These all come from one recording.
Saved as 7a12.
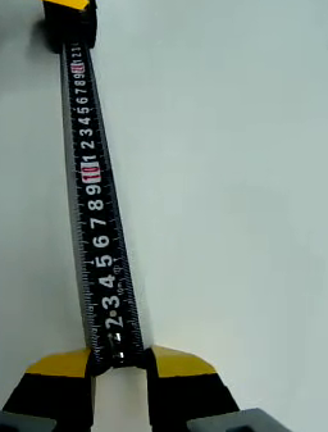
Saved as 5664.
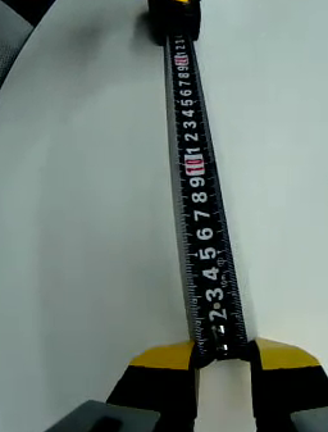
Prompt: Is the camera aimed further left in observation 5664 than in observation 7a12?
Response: yes

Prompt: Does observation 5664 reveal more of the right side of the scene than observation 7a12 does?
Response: no

